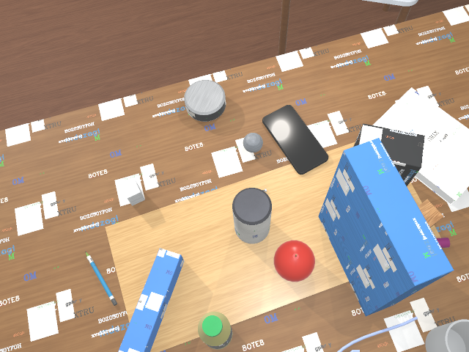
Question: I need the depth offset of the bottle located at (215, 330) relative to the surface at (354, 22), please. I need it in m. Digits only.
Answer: -1.301

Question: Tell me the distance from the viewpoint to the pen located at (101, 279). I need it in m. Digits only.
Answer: 0.873

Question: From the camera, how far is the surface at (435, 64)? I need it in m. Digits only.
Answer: 1.042

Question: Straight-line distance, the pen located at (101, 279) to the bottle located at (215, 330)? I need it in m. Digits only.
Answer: 0.266

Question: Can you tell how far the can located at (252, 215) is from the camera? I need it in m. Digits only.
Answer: 0.789

